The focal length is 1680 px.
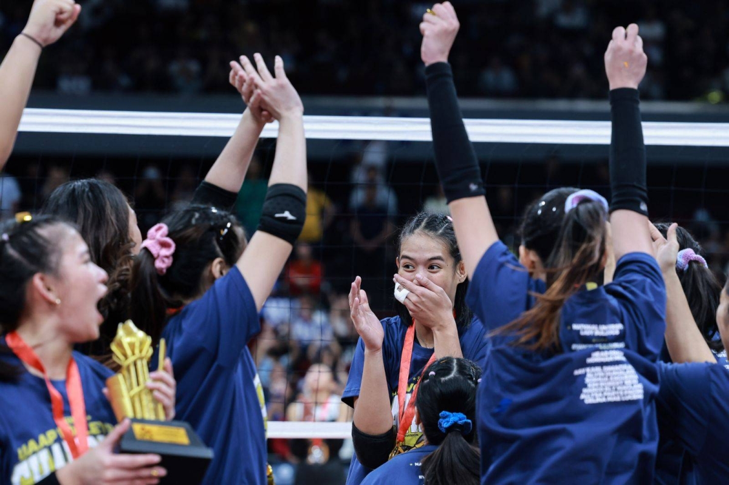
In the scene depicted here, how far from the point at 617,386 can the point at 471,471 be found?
3.53 feet

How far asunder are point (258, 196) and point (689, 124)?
10341 millimetres

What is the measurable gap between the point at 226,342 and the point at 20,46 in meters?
1.18

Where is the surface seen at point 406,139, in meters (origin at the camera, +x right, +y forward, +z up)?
(0.26, 10.16, 0.63)

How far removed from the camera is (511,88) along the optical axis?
28187mm

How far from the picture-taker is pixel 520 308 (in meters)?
4.85

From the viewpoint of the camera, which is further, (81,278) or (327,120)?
(327,120)

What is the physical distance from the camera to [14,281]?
4707 mm

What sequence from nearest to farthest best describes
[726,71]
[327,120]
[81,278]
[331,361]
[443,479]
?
[81,278] < [443,479] < [327,120] < [331,361] < [726,71]

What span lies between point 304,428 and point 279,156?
15.8ft

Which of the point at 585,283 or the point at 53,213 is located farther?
the point at 53,213

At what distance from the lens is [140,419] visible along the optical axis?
14.4ft

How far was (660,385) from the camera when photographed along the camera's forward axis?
543 cm

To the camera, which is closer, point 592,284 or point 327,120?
point 592,284

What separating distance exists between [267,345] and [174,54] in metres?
11.1

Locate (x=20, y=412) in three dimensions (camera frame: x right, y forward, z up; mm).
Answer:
(-926, 4523, -459)

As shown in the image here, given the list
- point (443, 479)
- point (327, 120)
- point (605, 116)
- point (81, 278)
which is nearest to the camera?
point (81, 278)

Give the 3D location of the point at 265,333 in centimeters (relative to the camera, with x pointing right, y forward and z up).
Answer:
(-111, 1869, -102)

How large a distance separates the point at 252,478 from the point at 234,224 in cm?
96

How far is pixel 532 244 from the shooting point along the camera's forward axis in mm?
5117

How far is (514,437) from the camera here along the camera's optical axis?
4867 millimetres

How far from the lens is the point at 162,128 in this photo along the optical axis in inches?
391

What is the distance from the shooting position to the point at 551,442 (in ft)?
15.8
